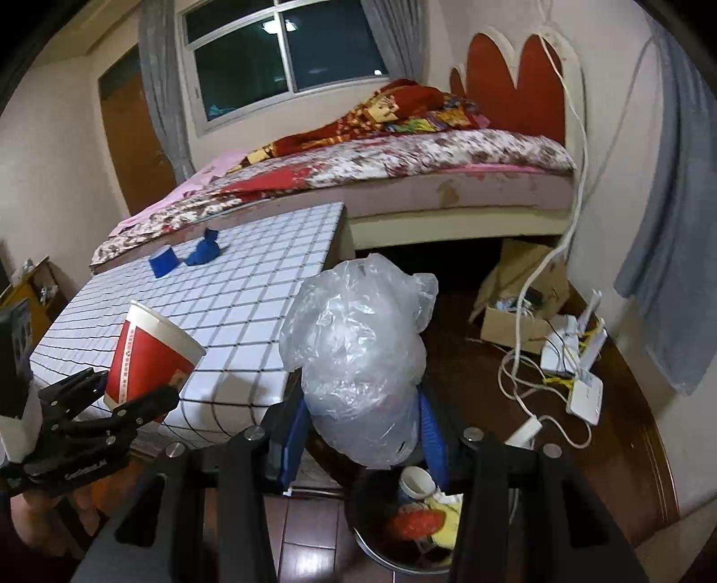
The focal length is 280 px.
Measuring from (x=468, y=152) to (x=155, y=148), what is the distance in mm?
2636

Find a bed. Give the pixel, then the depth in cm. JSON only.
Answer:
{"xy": [403, 171], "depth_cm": 63.1}

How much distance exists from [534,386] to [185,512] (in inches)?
29.50

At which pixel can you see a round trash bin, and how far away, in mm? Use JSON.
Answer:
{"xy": [372, 538], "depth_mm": 279}

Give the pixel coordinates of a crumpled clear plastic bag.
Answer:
(359, 354)

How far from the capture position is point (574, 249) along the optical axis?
731 mm

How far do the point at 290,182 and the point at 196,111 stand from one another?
2045 millimetres

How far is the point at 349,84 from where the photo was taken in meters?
1.565

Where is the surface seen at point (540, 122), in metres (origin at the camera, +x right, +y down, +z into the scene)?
(0.625, -0.649, 0.643)

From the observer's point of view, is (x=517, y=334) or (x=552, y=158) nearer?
(x=517, y=334)

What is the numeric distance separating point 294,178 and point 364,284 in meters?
0.683

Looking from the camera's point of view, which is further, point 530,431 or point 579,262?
point 579,262

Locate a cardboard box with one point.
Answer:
(520, 314)

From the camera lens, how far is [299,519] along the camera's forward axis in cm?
46.7

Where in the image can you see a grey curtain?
(672, 224)

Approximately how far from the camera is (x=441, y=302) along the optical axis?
0.950 meters

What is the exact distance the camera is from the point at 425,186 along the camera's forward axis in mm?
651

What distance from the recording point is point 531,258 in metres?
0.796

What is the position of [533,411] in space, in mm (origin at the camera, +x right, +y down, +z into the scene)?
(438, 260, 564)

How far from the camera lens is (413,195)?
671 mm

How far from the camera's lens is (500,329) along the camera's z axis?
71.4 cm

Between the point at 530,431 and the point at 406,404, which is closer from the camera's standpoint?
the point at 406,404
